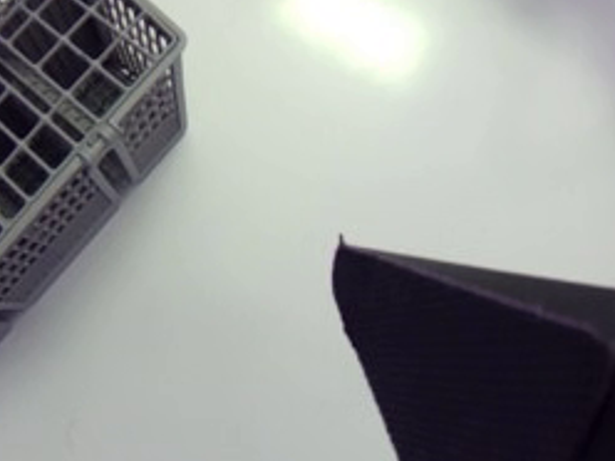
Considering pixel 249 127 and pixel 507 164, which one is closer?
pixel 249 127

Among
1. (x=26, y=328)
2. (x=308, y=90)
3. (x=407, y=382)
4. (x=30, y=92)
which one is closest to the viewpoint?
(x=407, y=382)

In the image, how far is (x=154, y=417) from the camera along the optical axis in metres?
0.31

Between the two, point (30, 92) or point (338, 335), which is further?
point (338, 335)

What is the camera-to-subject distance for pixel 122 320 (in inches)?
12.33

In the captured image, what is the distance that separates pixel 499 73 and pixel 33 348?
0.36m

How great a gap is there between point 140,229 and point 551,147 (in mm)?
286

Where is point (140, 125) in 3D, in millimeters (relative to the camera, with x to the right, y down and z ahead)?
(-79, -49, 254)

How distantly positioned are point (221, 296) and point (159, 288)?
0.119 ft

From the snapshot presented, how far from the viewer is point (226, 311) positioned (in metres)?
0.32

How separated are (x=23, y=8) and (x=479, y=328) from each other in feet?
0.72

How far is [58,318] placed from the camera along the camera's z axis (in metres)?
0.31

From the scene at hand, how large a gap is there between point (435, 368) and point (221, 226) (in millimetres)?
253

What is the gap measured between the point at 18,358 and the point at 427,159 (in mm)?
281

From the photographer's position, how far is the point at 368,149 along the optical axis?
352 mm

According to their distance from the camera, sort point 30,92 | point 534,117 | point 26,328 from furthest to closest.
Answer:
point 534,117 → point 26,328 → point 30,92

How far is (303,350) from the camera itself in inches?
12.97

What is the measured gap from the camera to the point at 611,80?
0.40 metres

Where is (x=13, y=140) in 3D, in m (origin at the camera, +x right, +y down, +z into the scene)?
(-0.117, -0.034, 0.201)

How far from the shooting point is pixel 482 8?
38.3cm

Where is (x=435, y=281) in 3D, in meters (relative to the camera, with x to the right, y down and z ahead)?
(0.020, 0.008, 0.087)

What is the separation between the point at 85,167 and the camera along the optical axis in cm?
21.2

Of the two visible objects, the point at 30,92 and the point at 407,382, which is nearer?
the point at 407,382
